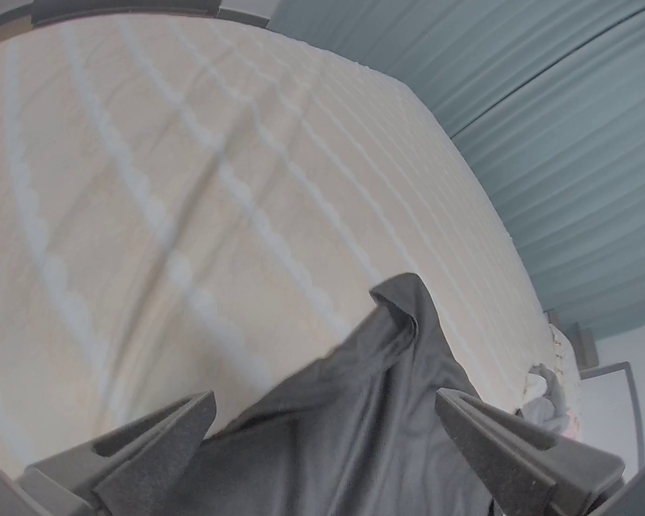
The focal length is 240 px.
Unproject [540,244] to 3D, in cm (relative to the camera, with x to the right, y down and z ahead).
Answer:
(128.7, -10.5, 111.2)

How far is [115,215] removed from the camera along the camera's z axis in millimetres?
124

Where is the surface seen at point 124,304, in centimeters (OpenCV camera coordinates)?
(-11.2, 2.4, 11.0)

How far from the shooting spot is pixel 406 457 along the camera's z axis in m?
0.17

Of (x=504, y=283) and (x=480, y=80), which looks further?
(x=480, y=80)

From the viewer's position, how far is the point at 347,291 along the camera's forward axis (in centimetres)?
21.3

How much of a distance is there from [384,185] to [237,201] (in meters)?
0.23

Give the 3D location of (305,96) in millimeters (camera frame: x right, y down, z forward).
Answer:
(-26, -245, 328)

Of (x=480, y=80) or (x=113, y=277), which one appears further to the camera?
(x=480, y=80)

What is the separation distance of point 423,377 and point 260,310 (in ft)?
0.60

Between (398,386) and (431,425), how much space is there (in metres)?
0.08

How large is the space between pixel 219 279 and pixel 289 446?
119mm

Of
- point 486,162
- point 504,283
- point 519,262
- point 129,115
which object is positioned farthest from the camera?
point 486,162

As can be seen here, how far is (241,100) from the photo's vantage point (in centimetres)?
23.9

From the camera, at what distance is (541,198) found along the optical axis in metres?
1.02

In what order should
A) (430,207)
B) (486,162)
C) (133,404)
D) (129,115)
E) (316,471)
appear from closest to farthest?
1. (133,404)
2. (316,471)
3. (129,115)
4. (430,207)
5. (486,162)

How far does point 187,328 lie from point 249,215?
0.319 ft

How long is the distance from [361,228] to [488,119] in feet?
4.44

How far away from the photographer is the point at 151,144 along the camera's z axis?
0.16 meters

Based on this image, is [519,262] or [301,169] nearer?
[301,169]

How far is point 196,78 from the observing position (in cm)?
21.5

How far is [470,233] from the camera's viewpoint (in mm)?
515

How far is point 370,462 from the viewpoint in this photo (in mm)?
148
